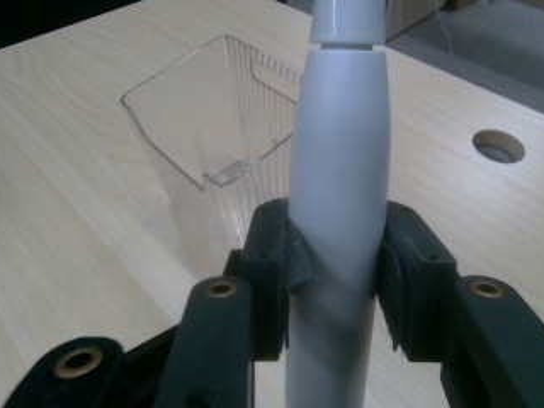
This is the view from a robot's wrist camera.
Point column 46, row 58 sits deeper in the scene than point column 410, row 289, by 406 millimetres.
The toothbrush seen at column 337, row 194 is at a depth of 83 millimetres.
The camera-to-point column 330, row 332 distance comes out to 92 millimetres.
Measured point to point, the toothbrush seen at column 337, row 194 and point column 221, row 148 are 246 millimetres apart.
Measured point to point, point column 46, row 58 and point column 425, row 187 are 477 millimetres apart.
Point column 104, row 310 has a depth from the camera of 264 millimetres.
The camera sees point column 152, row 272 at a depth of 281 millimetres.
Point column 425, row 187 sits 318 millimetres from the camera.
